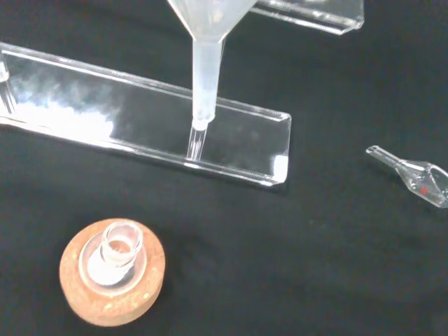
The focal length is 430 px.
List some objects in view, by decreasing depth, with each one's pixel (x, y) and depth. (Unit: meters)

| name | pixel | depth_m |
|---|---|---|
| clear glass pear-shaped flask | [426, 180] | 0.466 |
| clear acrylic stand | [47, 94] | 0.449 |
| clear glass pear-shaped flask | [113, 262] | 0.311 |
| round wooden base | [96, 309] | 0.311 |

